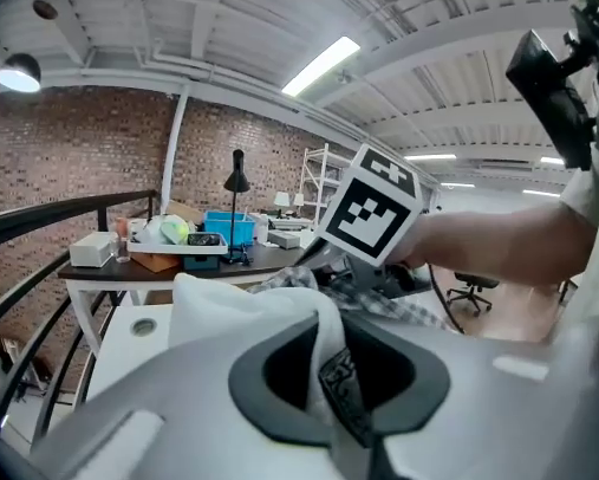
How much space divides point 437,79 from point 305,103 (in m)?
2.007

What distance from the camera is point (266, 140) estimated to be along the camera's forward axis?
277.0 centimetres

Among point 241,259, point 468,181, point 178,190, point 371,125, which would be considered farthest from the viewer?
point 468,181

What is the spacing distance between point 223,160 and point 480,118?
403.1cm

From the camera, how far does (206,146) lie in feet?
7.788

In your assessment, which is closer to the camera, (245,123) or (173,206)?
(173,206)

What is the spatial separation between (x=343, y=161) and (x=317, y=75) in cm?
163.4

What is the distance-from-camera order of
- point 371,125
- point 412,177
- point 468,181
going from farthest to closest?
1. point 468,181
2. point 371,125
3. point 412,177

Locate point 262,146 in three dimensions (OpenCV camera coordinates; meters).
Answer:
(-0.652, -1.559, 2.770)

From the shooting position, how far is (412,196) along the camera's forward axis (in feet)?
0.368

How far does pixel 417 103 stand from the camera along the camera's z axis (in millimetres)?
2086

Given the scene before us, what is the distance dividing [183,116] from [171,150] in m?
0.579

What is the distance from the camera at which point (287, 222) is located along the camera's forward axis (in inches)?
95.83

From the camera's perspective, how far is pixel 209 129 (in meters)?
2.323

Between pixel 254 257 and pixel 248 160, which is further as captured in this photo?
pixel 248 160

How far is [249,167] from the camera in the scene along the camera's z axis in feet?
9.079

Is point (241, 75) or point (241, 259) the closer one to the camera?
point (241, 259)

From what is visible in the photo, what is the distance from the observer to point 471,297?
1.676 meters

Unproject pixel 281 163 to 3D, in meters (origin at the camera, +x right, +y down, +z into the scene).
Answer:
(-0.338, -1.339, 3.002)

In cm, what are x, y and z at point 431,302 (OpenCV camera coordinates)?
(166.5, 84.8, 188.2)

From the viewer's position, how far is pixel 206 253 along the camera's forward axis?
0.680 meters

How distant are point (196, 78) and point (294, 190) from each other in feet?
8.164

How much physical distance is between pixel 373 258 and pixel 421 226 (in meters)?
0.063
